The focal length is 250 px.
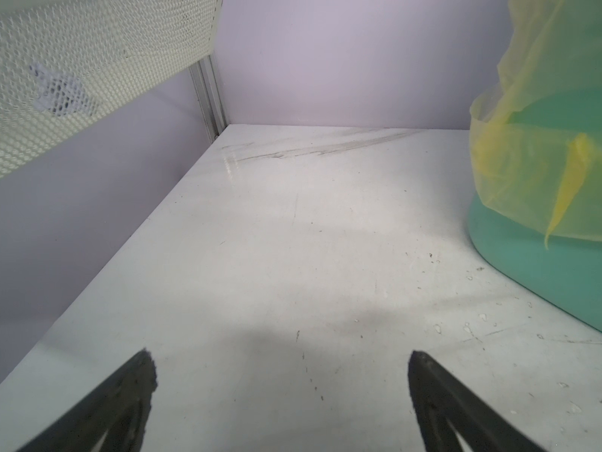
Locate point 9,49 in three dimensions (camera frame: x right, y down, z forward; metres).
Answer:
(-0.120, -0.068, 0.095)

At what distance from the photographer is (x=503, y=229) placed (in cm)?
18.6

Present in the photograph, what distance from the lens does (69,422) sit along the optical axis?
5.6 cm

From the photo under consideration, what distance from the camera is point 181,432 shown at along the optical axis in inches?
5.89

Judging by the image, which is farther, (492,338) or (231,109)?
(231,109)

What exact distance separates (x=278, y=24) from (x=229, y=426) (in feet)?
1.42

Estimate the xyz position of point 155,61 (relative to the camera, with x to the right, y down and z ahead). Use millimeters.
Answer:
(-102, -107, 168)

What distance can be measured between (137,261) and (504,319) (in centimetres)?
30.8

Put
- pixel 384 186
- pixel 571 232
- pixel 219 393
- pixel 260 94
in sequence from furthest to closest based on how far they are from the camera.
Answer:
pixel 260 94
pixel 384 186
pixel 219 393
pixel 571 232

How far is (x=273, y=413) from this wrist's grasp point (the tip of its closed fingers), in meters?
0.08

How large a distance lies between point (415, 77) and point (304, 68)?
0.520 feet

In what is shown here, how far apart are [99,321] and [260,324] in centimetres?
13.9

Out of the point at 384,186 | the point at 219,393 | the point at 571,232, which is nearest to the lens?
the point at 571,232

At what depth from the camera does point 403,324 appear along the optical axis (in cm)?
18.5

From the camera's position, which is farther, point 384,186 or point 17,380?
point 384,186

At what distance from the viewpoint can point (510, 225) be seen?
0.18 m

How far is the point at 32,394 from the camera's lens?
0.17 metres

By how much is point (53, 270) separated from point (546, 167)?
1.232ft

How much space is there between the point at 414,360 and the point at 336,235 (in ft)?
0.51

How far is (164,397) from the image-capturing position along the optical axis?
6.41 inches

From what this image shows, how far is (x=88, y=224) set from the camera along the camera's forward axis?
9.90 inches

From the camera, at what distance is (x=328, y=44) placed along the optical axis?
1.180 ft

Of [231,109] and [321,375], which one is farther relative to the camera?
[231,109]

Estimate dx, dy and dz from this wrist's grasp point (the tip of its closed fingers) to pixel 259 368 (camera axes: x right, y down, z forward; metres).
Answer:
(-0.021, 0.040, 0.076)

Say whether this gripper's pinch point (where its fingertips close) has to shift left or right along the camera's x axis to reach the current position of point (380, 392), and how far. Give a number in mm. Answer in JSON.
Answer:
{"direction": "right", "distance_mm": 55}

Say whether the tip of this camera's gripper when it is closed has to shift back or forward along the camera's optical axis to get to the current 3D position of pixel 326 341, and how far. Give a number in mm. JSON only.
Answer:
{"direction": "forward", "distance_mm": 86}

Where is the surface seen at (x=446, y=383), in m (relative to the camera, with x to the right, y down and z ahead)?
(0.043, 0.044, 0.080)
